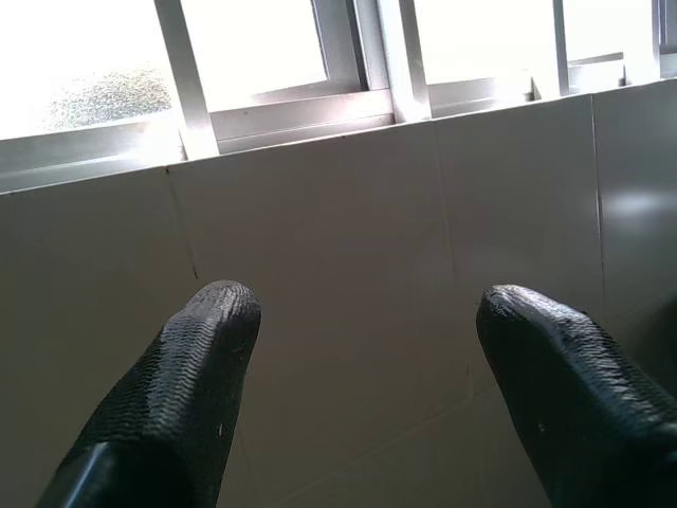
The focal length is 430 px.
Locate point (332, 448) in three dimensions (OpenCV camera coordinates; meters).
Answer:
(-0.007, 0.157, 0.347)

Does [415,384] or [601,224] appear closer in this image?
[415,384]

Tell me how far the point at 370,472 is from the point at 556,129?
13.99 inches

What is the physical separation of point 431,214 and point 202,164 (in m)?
0.181

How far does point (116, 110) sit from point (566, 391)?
1.320ft

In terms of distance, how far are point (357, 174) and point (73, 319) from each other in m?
0.203

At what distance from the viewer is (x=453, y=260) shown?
0.368m

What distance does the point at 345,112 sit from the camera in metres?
0.395

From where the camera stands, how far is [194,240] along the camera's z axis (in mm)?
269

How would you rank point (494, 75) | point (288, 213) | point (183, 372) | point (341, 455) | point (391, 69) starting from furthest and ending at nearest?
point (494, 75)
point (391, 69)
point (341, 455)
point (288, 213)
point (183, 372)

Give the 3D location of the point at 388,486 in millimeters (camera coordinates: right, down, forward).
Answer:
(43, 208, 383)

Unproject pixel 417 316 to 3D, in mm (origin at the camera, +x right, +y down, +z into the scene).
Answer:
(64, 53, 361)

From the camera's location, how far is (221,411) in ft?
0.241

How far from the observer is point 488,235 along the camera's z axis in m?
0.382

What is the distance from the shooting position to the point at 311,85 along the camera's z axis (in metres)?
0.415

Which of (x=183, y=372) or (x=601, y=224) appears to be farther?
(x=601, y=224)

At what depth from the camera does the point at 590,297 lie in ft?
1.516

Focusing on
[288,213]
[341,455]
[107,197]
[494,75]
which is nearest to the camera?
[107,197]

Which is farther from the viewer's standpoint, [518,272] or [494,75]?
[494,75]

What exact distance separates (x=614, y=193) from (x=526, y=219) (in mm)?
132

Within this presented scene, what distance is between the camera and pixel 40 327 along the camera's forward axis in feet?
0.788

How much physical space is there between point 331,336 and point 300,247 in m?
0.074

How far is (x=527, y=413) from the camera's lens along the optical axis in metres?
0.079
